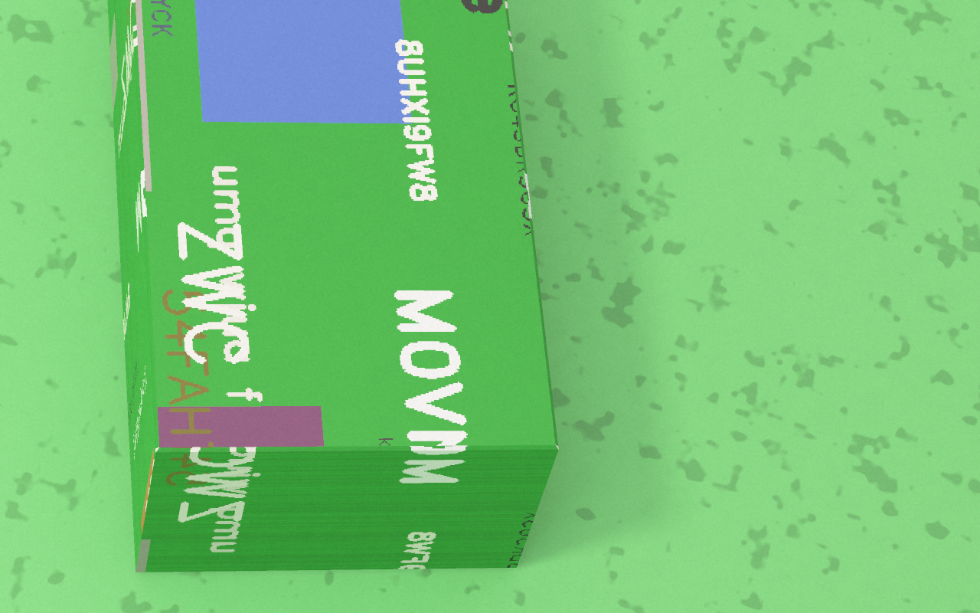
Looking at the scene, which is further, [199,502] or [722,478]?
[722,478]

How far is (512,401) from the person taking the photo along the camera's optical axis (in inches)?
33.72

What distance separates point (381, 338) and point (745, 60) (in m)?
0.178

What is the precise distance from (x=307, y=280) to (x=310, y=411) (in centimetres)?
3.5

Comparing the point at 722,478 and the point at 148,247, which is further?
the point at 722,478

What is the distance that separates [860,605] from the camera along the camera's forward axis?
913mm

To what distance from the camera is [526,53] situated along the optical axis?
0.983 metres

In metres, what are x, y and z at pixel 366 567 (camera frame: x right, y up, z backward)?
(-0.030, -0.062, -0.895)

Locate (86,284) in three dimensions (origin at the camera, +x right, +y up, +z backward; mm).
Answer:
(-100, 5, -926)

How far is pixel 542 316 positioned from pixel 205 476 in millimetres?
88

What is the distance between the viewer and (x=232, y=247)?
2.841 feet

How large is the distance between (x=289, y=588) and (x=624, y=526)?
85mm

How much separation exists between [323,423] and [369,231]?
2.09 inches

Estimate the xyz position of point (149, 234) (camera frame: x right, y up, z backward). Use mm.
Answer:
(-79, 17, -864)

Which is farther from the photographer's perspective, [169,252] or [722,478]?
[722,478]

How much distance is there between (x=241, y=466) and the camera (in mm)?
845

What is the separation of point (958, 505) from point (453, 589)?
0.431 ft

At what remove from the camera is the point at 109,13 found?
0.964m

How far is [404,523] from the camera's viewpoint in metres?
0.877

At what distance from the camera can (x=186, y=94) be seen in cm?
88.6

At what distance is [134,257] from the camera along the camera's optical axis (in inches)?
35.05
